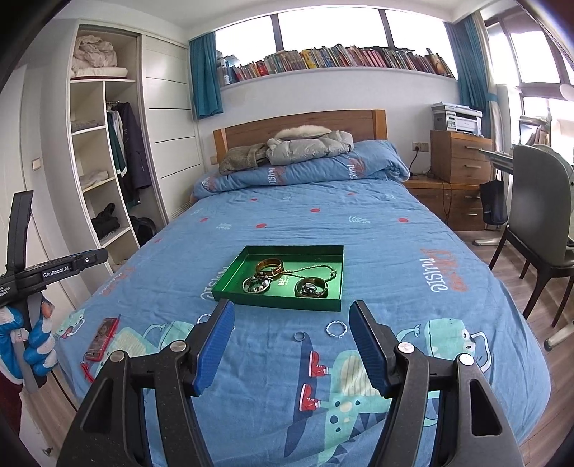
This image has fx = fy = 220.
Q: From where this photo was taken, how far away is the green tray at pixel (233, 275) (m)? Reply in plain English.
A: 0.59 m from the camera.
Q: Work out which of pixel (260, 404) and pixel (245, 149) is closer to the camera. Reply in plain English.
A: Pixel (260, 404) is nearer the lens.
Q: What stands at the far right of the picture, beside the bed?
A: It is a grey chair with dark legs.
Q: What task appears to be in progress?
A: Sorting jewellery.
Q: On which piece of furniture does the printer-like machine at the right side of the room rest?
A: It rests on top of a wooden cabinet with drawers.
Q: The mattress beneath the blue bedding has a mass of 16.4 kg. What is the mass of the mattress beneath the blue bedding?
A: The mattress has a mass of 16.4 kg.
Q: Farther one, pixel (284, 99) or pixel (375, 148)? Reply in plain English.
A: It's pixel (284, 99).
